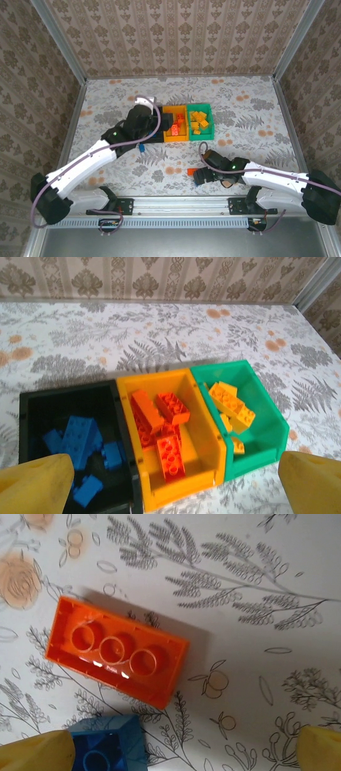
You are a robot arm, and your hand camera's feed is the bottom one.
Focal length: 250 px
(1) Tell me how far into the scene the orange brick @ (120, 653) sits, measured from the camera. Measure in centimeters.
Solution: 11.9
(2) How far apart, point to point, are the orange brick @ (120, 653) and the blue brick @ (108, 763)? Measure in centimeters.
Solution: 4.9
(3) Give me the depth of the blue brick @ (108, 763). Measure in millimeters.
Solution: 106
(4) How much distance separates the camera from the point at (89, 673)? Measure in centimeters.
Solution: 11.6
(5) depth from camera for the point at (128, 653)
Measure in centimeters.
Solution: 11.3
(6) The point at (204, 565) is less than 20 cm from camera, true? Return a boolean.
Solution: True
